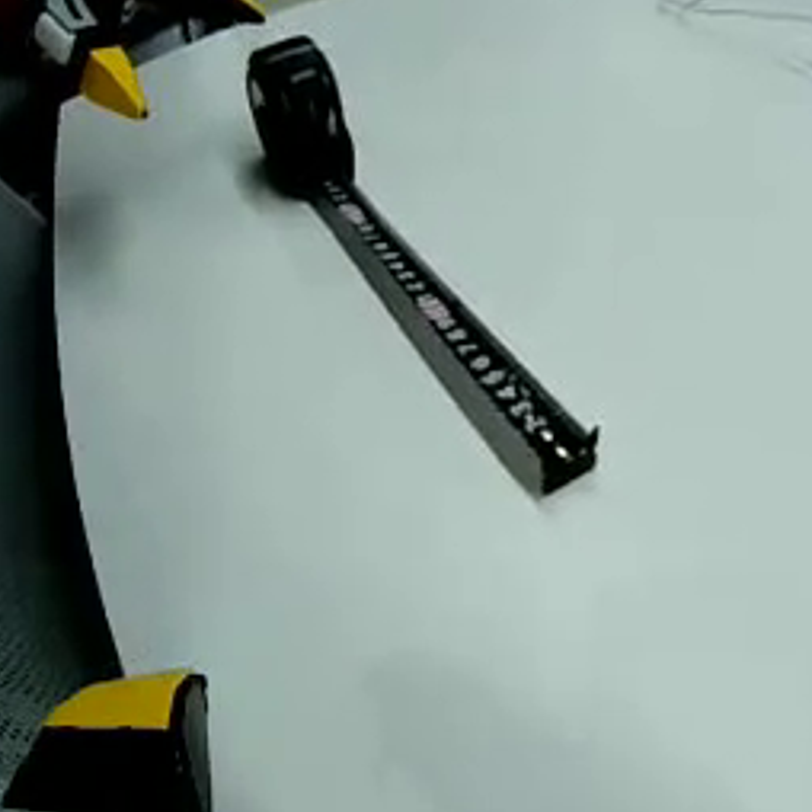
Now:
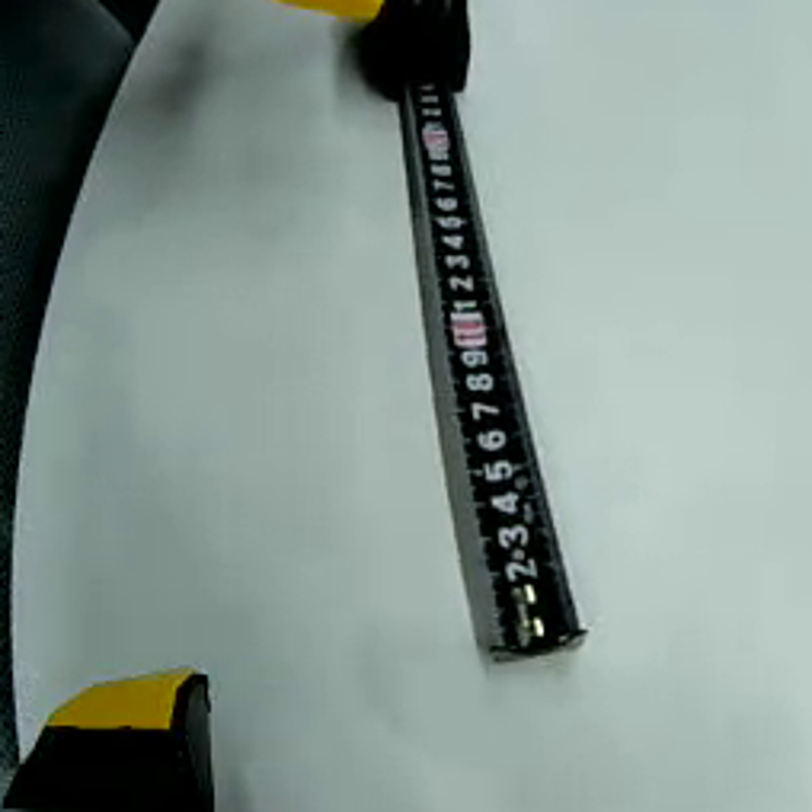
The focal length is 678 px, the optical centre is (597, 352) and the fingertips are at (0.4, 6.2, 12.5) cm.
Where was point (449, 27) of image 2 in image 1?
[335, 140]
